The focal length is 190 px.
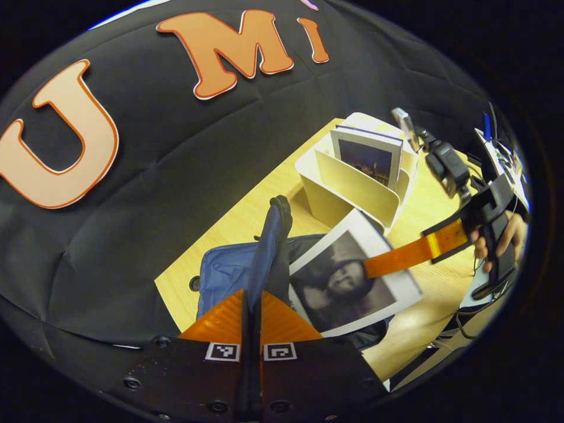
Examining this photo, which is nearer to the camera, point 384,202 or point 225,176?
point 384,202

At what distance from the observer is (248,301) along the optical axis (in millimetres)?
116

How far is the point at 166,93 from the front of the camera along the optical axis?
0.810 ft

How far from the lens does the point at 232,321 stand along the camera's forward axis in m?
0.088

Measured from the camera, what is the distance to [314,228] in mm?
519

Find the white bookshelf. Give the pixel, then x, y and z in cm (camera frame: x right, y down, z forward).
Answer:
[349,188], at (17.5, -6.6, 45.5)

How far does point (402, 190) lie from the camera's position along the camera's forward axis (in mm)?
416

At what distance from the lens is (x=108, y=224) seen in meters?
0.302

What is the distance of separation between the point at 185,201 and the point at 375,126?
2.059 ft

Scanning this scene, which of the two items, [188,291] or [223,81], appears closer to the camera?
[223,81]

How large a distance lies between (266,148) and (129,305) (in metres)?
0.749

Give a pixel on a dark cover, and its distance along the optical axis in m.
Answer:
(367,158), 0.376 m

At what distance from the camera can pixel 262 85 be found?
0.413 metres

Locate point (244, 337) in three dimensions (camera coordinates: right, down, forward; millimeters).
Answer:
(-15, 72, 73)

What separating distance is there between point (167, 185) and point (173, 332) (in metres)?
0.561

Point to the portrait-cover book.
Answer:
(349,285)

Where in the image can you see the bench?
(429, 317)

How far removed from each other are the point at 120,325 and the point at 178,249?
37.9cm

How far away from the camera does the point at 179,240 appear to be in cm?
52.0

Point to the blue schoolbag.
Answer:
(229, 273)

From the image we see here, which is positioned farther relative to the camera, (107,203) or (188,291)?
(188,291)

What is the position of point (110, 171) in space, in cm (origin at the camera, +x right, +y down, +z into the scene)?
(-33.8, -9.7, 25.3)
